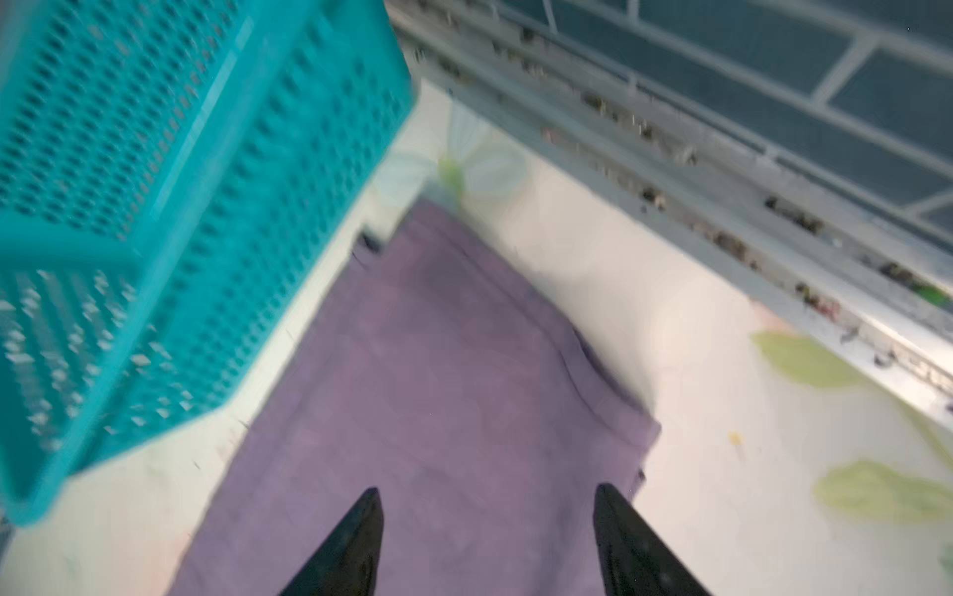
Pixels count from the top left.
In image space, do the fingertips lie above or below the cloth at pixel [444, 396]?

below

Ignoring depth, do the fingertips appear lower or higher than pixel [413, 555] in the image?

higher

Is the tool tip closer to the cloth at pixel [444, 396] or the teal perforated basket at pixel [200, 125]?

the cloth

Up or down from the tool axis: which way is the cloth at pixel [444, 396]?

down

